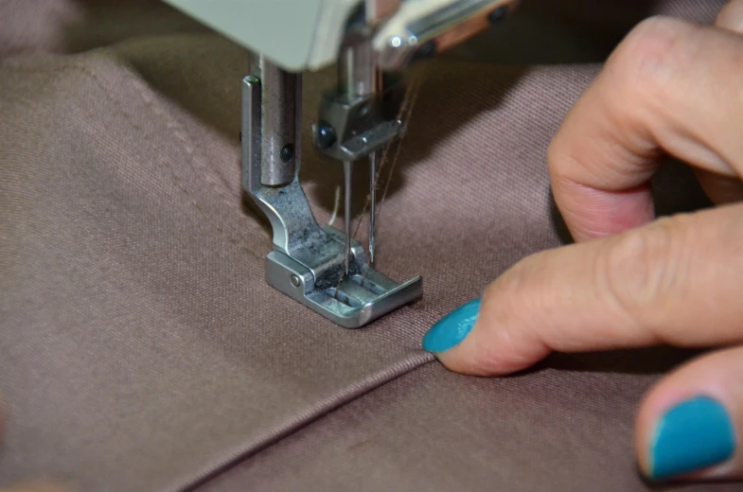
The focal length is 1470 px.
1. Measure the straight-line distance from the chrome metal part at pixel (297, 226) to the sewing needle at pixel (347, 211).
0.7 in
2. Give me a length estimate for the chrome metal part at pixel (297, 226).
1.9 in
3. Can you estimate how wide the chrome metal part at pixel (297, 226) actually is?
0.7 in
